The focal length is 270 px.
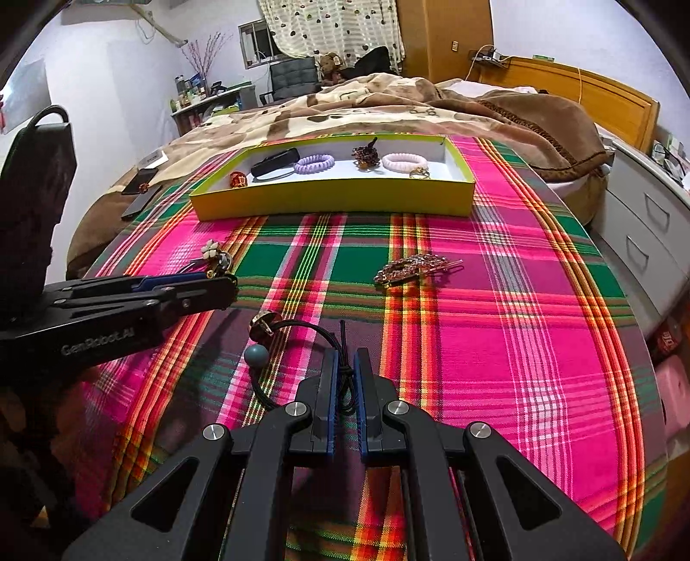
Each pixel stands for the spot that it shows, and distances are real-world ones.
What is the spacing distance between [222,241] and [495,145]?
0.44m

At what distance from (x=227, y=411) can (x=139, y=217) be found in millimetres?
369

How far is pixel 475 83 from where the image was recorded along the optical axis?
1.15m

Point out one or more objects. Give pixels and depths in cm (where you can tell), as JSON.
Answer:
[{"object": "black elastic", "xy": [302, 328], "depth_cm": 14.8}, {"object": "grey hair tie", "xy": [196, 262]}, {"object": "tray", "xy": [337, 203], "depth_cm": 22.1}]

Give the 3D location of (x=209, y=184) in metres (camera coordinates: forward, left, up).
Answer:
(0.266, 0.157, 0.123)

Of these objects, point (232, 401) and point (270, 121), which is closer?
point (232, 401)

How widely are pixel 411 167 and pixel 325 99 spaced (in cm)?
112.9

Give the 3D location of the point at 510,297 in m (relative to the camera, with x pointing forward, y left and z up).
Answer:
(0.145, -0.106, -0.005)

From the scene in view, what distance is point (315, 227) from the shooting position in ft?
0.71

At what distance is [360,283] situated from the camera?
0.550 ft

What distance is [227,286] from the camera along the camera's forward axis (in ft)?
0.49

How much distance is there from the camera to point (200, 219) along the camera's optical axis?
0.26 metres

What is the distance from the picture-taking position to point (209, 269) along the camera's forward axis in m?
0.19

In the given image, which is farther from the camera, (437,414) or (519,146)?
(519,146)

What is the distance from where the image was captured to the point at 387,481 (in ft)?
0.29

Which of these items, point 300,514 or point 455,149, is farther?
point 455,149

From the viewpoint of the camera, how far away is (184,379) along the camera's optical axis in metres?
0.13
